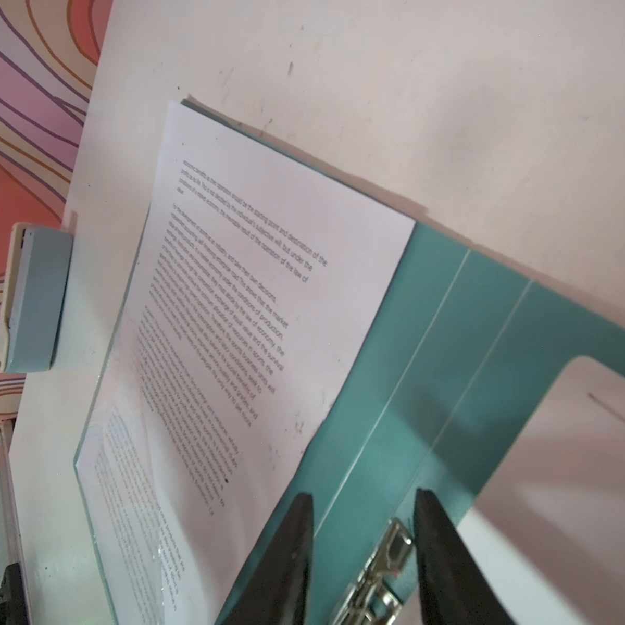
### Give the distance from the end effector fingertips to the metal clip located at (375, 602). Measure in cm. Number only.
4.9

